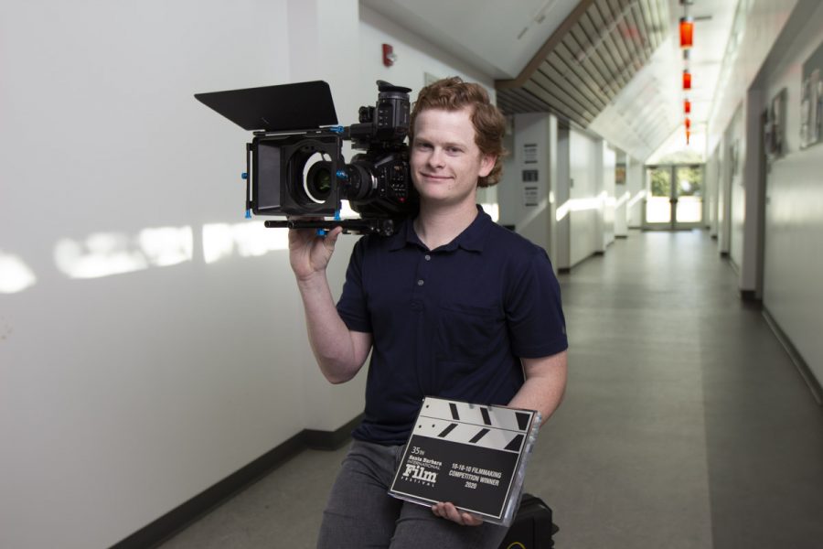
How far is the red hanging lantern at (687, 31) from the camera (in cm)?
923.4
